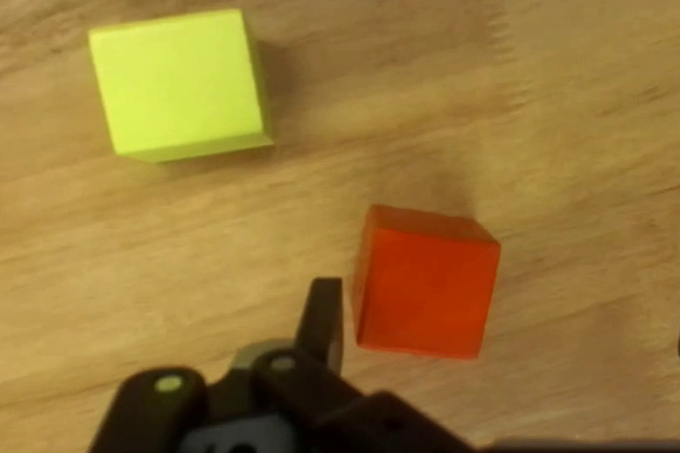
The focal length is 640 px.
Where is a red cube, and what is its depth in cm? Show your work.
Position in the image: (428, 289)
Opposite edges: (413, 353), (435, 212)
Size in pixels = √((435 - 413)² + (353 - 212)²) = 143 px
Physical size ≈ 3.9 cm
Depth = focal length · physical size / size in pixels = 640 · 3.9 / 143 = 17.5 cm
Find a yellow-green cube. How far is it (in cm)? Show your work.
Position in the image: (182, 85)
Opposite edges: (102, 100), (259, 74)
Size in pixels = √((259 - 102)² + (100 - 74)²) = 159 px
Physical size ≈ 3.5 cm
Depth = focal length · physical size / size in pixels = 640 · 3.5 / 159 = 14.1 cm
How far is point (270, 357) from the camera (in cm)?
11.5
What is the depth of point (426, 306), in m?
0.16
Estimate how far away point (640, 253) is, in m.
0.20
